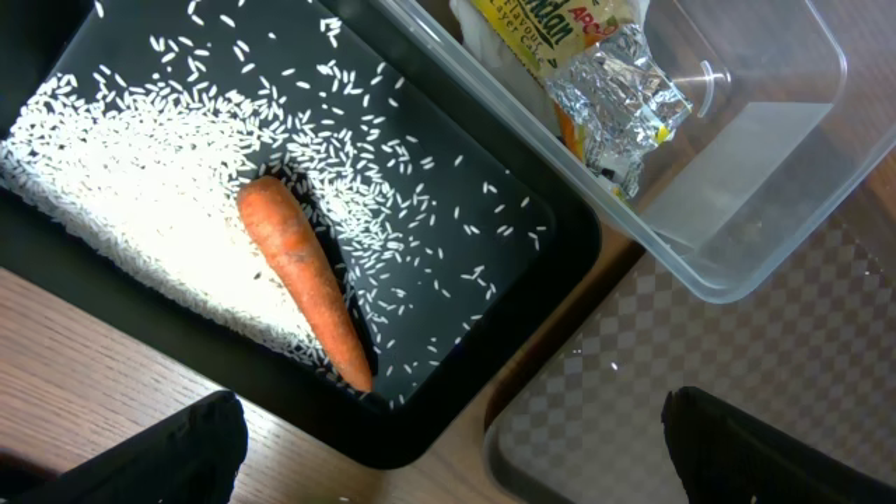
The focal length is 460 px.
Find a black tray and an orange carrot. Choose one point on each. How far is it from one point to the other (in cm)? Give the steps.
Black tray: at (384, 436), depth ≈ 28.3 cm
Orange carrot: at (272, 216), depth ≈ 21.8 cm
Offset in the image plane ≈ 13.9 cm
Depth offset = 28.3 - 21.8 = 6.5 cm
Distance = √(offset in the image plane² + depth offset²) = √(13.9² + 6.5²) = 15.3 cm
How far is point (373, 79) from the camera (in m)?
0.23
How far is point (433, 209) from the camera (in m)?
0.26
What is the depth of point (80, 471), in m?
0.06
